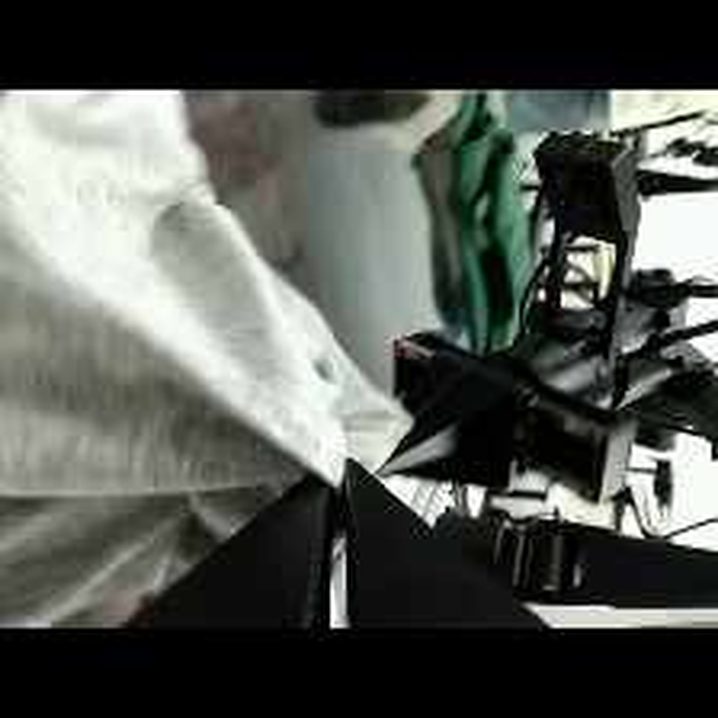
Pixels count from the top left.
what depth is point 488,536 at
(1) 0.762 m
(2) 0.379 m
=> 1
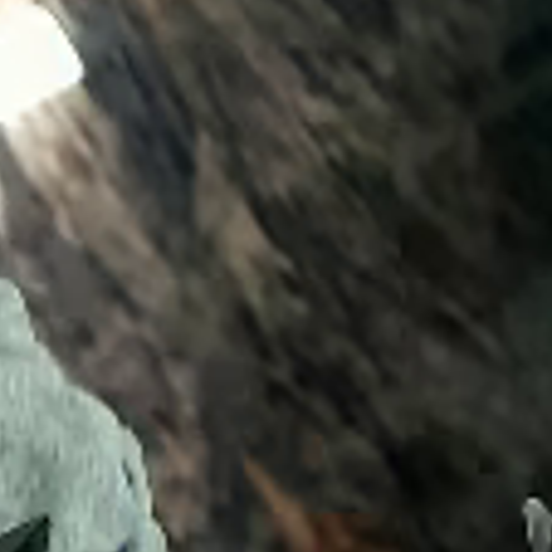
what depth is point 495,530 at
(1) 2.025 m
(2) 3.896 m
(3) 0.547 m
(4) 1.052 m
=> 3
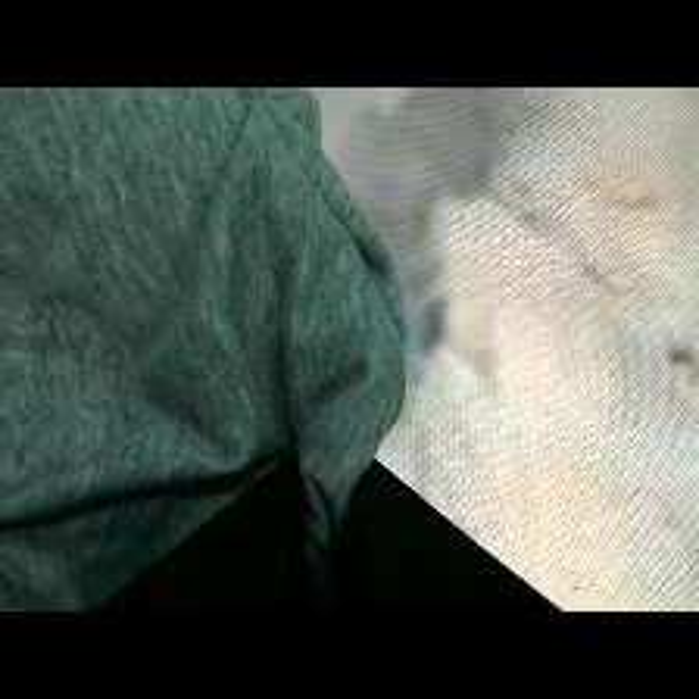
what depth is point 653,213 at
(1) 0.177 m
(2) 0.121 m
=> 1
